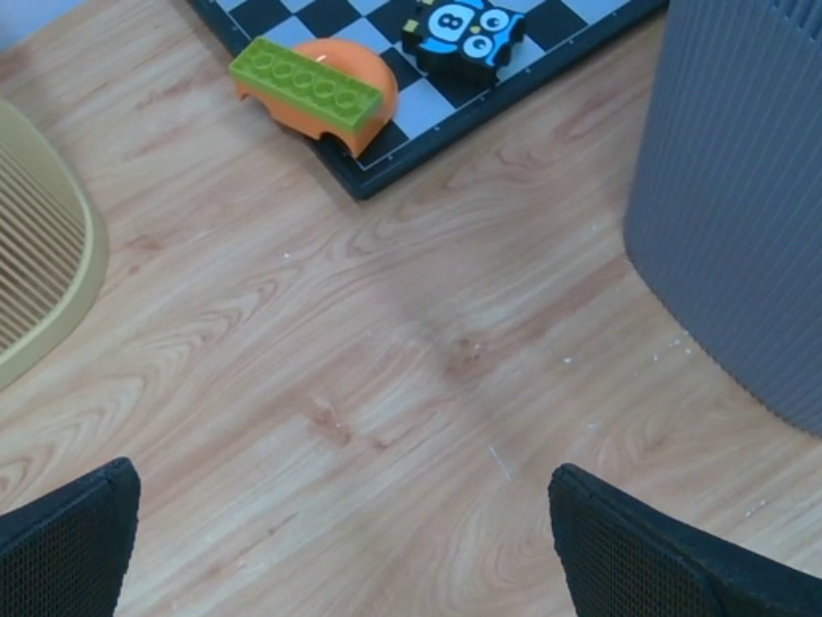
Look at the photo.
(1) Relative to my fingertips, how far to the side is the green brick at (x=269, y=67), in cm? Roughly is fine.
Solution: 5 left
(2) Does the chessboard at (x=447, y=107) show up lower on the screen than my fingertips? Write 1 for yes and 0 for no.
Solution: 0
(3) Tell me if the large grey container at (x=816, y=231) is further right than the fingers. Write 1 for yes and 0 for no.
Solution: 1
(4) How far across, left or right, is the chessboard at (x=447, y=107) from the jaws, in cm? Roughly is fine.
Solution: 6 right
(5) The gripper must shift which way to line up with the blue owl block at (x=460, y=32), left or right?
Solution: right
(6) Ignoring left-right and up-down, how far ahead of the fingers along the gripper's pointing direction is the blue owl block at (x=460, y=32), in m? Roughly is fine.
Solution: 0.37
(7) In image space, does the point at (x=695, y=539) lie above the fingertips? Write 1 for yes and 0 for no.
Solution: 0
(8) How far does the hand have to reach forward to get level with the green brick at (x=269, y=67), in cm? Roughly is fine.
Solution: 34
